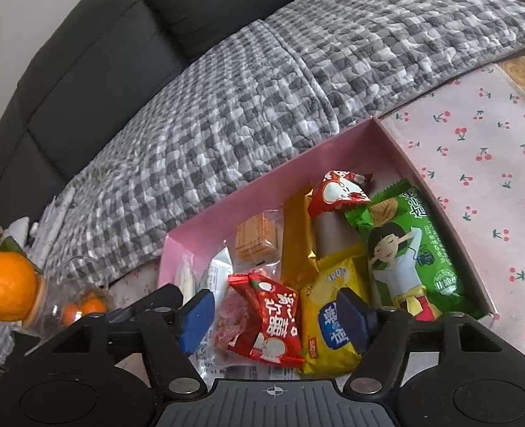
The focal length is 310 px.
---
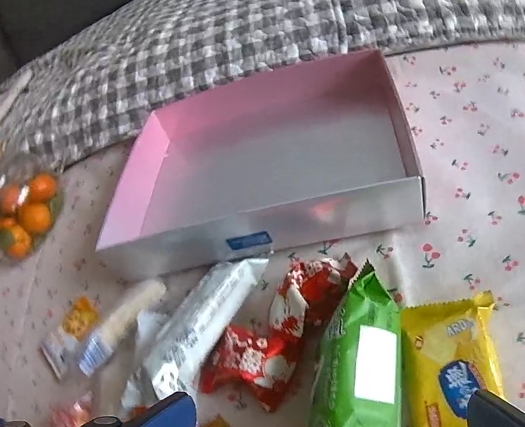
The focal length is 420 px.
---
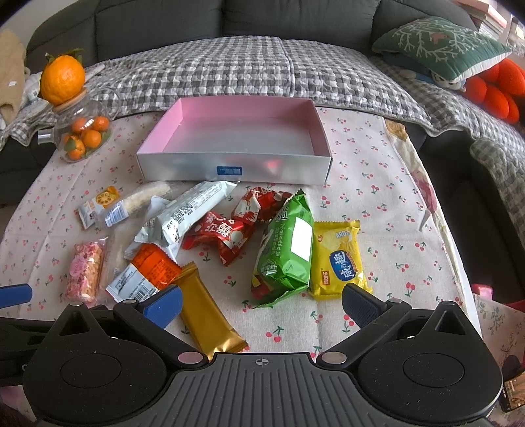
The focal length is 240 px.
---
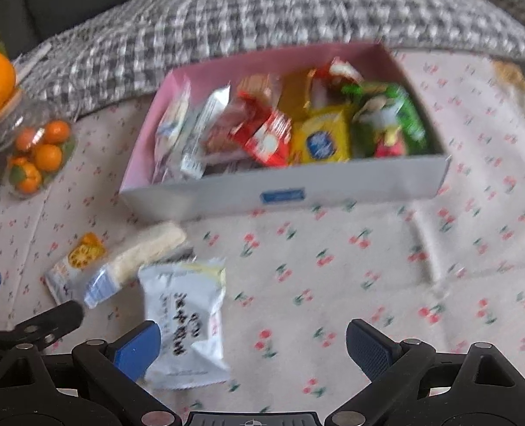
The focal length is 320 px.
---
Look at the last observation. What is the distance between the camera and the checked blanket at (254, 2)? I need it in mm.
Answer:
379 mm.
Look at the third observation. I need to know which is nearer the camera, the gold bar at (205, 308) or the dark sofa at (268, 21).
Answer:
The gold bar.
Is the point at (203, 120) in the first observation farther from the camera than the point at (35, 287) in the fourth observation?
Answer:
Yes.
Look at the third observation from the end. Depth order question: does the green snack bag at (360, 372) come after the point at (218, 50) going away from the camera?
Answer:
No.
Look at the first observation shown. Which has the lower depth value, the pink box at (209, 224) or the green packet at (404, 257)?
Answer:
The green packet.
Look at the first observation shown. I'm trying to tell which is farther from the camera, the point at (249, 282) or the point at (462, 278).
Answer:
The point at (249, 282).
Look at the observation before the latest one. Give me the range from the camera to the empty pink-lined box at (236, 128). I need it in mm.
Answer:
401 mm.
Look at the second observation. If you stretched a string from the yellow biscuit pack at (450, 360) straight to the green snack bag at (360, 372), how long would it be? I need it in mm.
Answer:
55 mm.
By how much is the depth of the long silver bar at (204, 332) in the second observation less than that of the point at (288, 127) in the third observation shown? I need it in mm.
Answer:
151 mm.
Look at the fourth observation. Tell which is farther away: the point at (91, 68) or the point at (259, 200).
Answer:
The point at (91, 68).
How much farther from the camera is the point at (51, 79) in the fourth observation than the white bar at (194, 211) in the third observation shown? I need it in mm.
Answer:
166 mm.
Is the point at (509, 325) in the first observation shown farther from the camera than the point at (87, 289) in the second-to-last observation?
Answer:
No.
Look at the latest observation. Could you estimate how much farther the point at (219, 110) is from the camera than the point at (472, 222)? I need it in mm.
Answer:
97 mm.
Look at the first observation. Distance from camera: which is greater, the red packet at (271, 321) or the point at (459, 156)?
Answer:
The point at (459, 156).
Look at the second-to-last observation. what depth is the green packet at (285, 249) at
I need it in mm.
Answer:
201 mm.
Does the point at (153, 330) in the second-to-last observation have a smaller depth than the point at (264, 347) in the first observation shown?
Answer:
Yes.
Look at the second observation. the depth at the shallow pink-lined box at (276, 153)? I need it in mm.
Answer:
387 mm.
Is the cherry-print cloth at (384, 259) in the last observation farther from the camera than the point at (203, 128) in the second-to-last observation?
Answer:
No.
